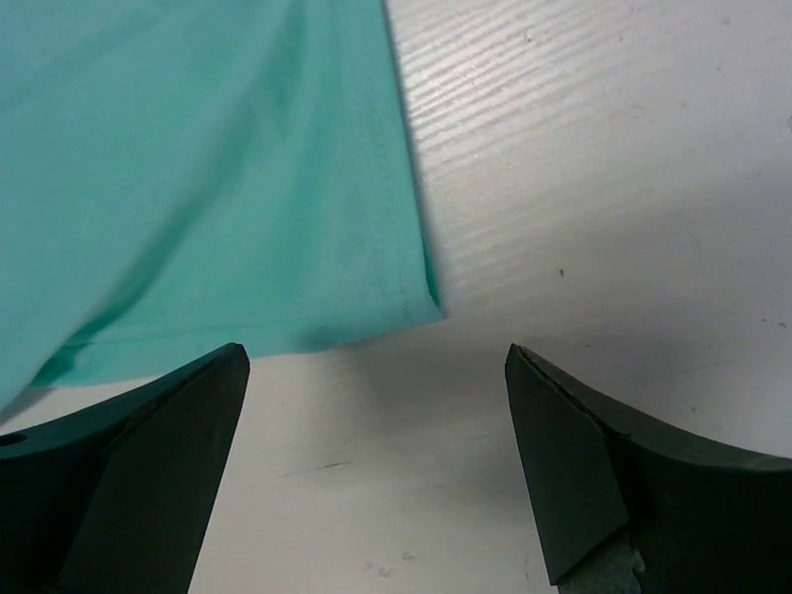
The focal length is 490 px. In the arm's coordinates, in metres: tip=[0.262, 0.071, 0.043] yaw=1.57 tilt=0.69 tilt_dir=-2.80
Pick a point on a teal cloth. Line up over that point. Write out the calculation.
Teal cloth: at (207, 188)
Where the gripper would land: (404, 327)
Error right in the image: about -0.079 m
Error up in the image: about 0.049 m
Image right, in the arm's axes = (cos(yaw), sin(yaw)) = (cos(1.57), sin(1.57)) = (0.001, 1.000)
Image up, in the arm's axes = (-sin(yaw), cos(yaw)) = (-1.000, 0.001)
Move = error right * image right + error up * image up = -0.079 * (0.001, 1.000) + 0.049 * (-1.000, 0.001) = (-0.049, -0.079) m
Target = tip + move = (0.262, 0.071) + (-0.049, -0.079) = (0.213, -0.008) m
Distance to move = sqrt((-0.049)^2 + (-0.079)^2) = 0.093 m
Lined up to begin with (within 0.02 m)? 0.093 >= 0.02, so no
